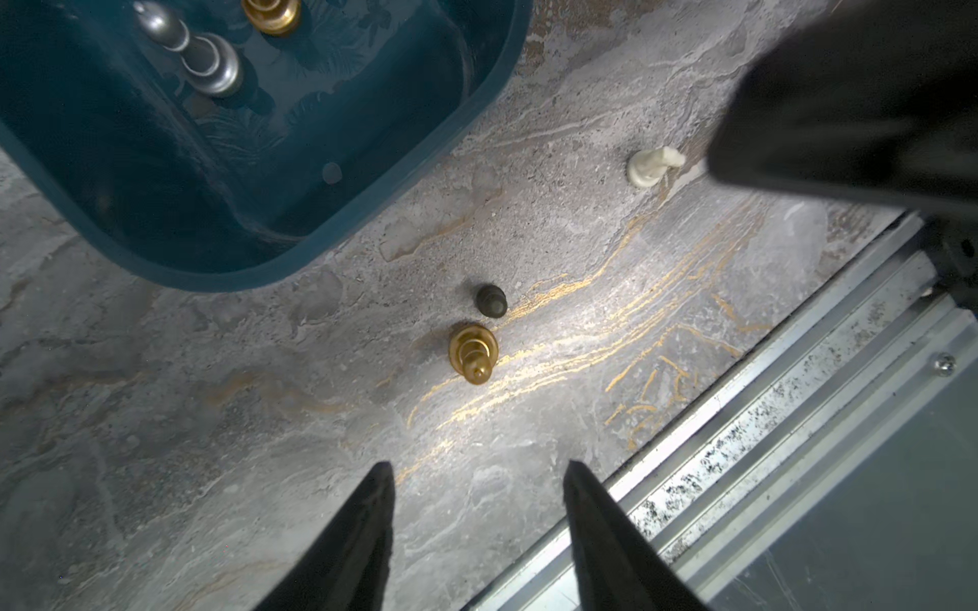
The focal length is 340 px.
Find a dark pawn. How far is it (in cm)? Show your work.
Pixel: (490, 300)
Edge pixels: (479, 289), (505, 315)
Apparent size = sqrt((505 - 479)^2 + (315 - 289)^2) = 37 px
Actual size ≈ 1.8 cm
Distance from the camera = focal length * actual size / apparent size = 340 * 1.8 / 37 = 16.5 cm
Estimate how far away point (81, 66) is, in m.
0.141
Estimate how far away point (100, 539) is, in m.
0.170
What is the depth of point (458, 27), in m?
0.162
